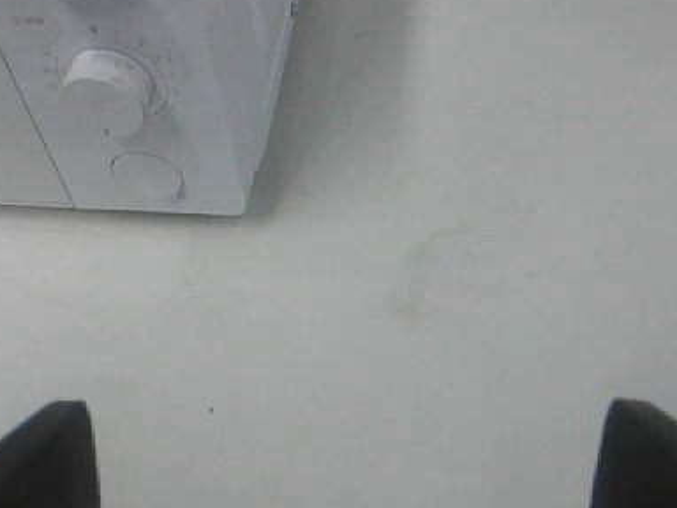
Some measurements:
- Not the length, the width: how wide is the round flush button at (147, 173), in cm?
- 3.6 cm.
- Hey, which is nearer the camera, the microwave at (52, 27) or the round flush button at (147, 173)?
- The microwave.
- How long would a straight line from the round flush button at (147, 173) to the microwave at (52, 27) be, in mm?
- 92 mm.
